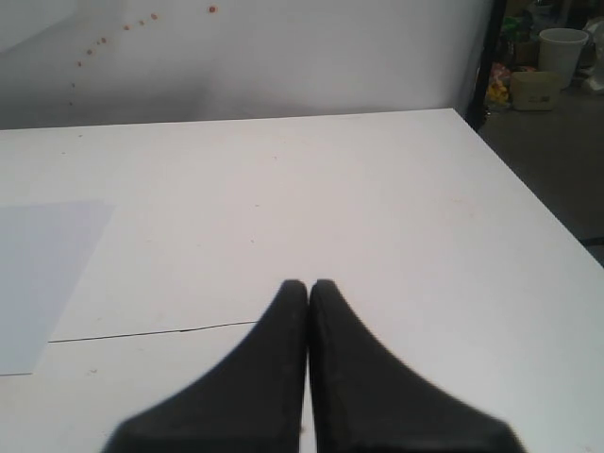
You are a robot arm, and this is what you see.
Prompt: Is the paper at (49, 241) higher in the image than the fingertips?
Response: yes

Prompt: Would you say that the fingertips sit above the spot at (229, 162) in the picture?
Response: no

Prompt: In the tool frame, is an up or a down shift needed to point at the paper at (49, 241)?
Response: down

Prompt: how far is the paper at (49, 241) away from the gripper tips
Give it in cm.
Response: 40.1

